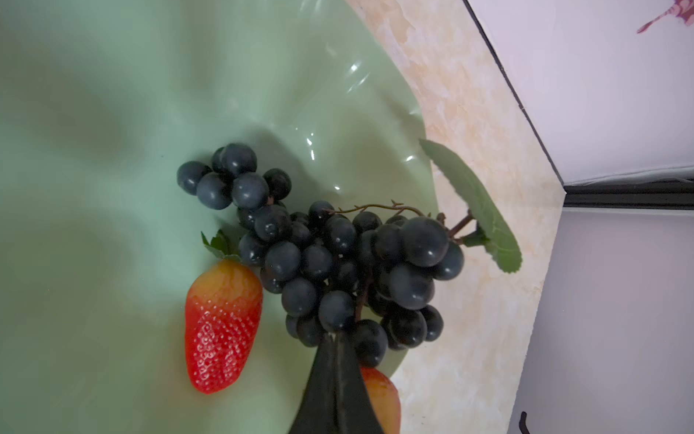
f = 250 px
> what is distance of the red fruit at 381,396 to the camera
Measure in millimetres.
about 106 mm
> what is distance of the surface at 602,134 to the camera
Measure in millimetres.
about 404 mm
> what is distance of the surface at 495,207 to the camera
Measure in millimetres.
about 124 mm
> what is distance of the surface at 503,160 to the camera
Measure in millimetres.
about 339 mm
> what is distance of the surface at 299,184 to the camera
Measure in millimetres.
about 176 mm
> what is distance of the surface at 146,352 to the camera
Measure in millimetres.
about 121 mm
